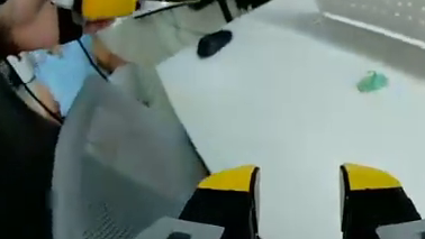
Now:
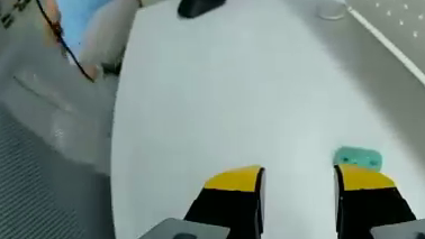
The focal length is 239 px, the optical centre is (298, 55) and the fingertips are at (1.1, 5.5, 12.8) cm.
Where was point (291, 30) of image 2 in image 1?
[294, 39]
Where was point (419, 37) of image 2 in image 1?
[400, 14]
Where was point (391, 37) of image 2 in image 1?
[373, 21]
